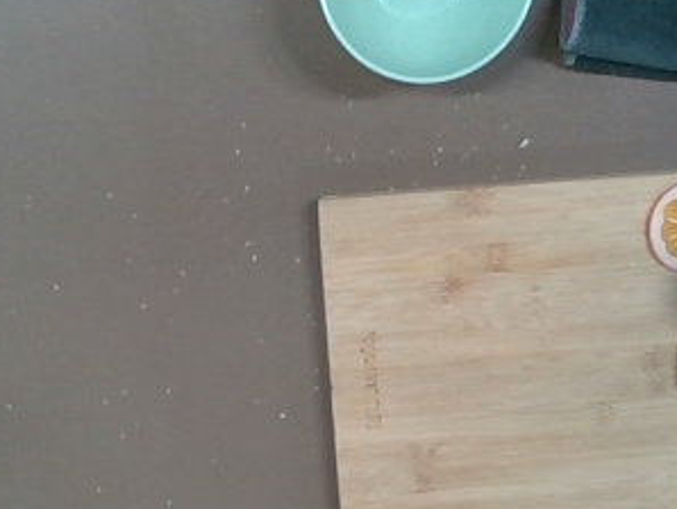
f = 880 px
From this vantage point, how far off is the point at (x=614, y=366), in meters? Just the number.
0.576
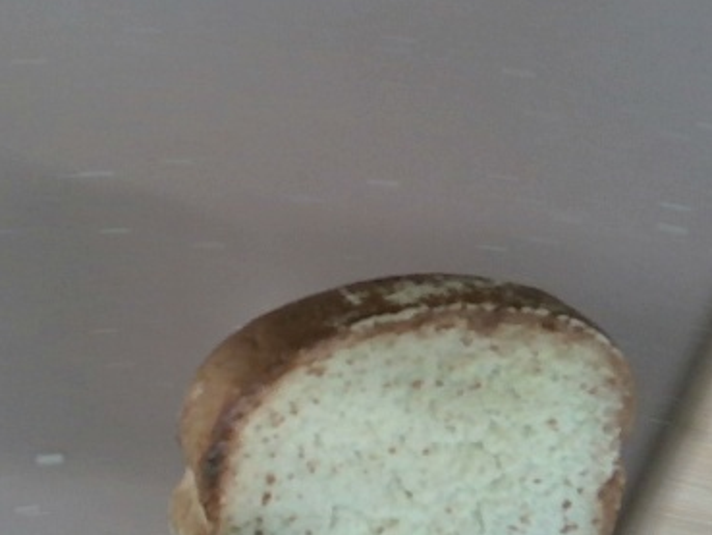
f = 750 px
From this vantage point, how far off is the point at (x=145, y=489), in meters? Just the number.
0.380
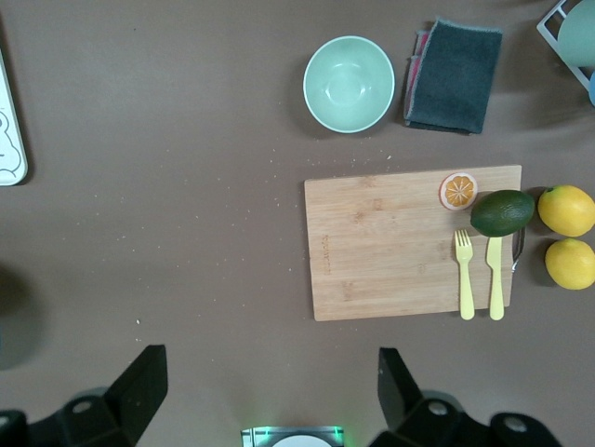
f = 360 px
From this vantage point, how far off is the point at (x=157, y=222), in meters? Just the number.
0.577
